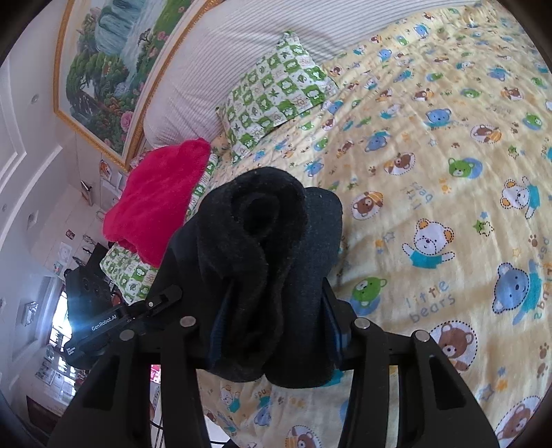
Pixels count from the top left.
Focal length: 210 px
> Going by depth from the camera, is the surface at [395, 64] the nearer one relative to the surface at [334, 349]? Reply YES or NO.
NO
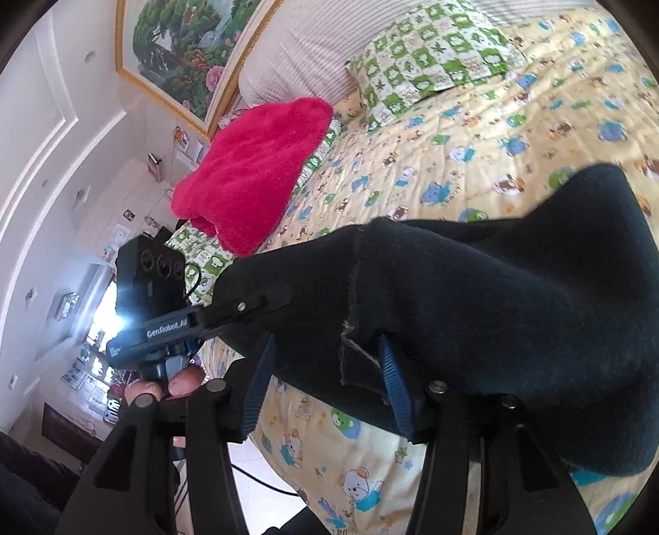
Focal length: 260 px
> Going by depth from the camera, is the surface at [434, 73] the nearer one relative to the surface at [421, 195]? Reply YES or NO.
NO
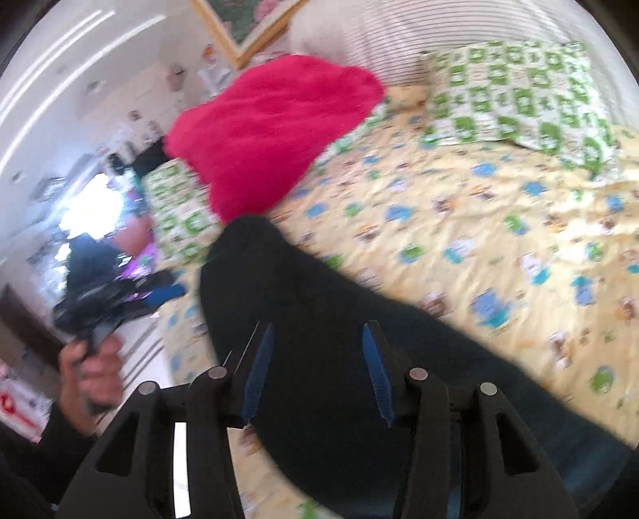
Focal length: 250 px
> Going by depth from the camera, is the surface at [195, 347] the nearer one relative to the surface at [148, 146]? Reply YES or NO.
YES
